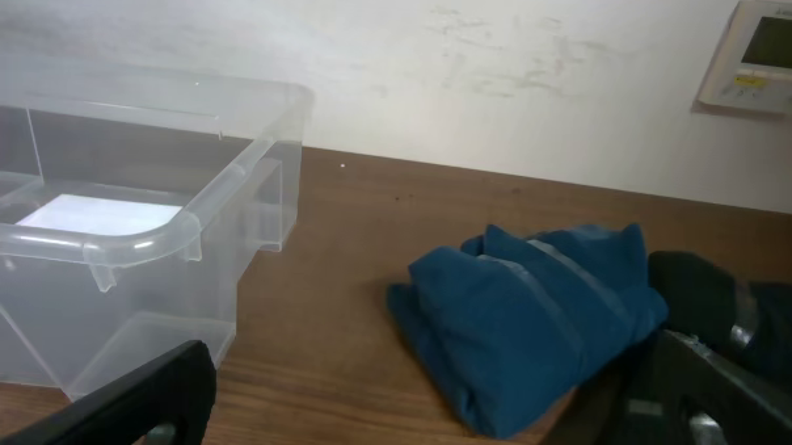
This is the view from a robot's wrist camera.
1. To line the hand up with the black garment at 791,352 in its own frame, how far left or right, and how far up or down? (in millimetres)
Right 285mm and down 163mm.
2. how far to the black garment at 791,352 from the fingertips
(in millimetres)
Around 373mm.
